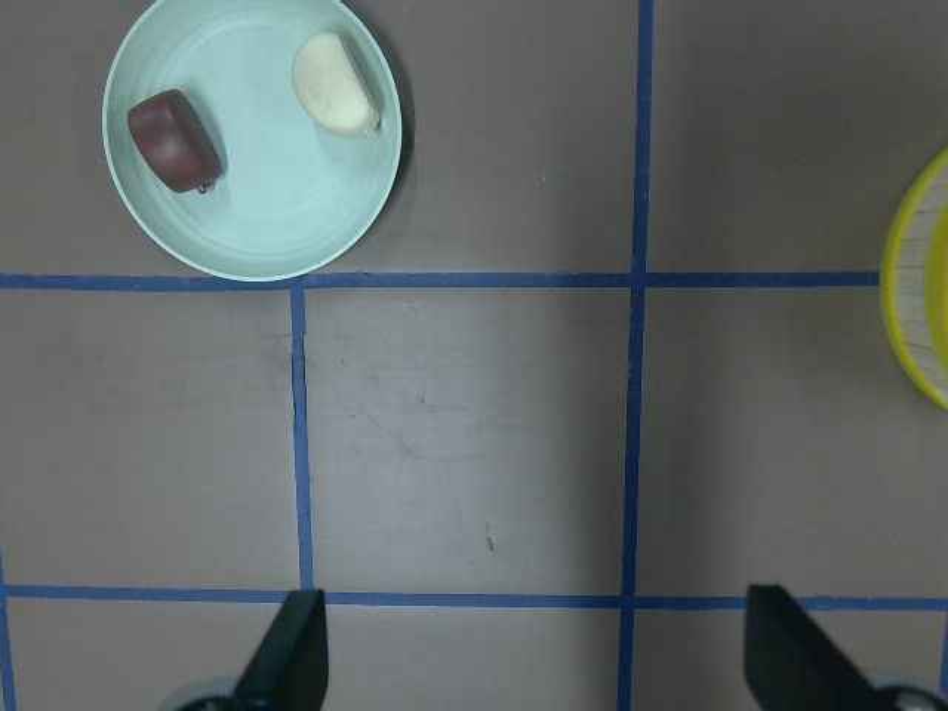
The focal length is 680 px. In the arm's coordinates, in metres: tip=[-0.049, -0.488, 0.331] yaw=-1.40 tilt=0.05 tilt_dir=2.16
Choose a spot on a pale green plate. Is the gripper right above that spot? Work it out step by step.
Pale green plate: pixel (301, 191)
Spot straight below the gripper: (515, 380)
Gap right in the picture: about -0.146 m
Gap up in the picture: about 0.134 m
Picture right, in the arm's axes = (cos(yaw), sin(yaw)) = (cos(-1.40), sin(-1.40)) = (0.170, -0.985)
Picture up, in the arm's axes = (-sin(yaw), cos(yaw)) = (0.985, 0.170)
Move = gap right * picture right + gap up * picture up = -0.146 * (0.170, -0.985) + 0.134 * (0.985, 0.170) = (0.107, 0.167) m
Goal = tip + move = (-0.049, -0.488) + (0.107, 0.167) = (0.058, -0.321) m
Length of the move = sqrt(0.107^2 + 0.167^2) = 0.198 m
Lined up (within 0.02 m)? 0.198 >= 0.02, so no
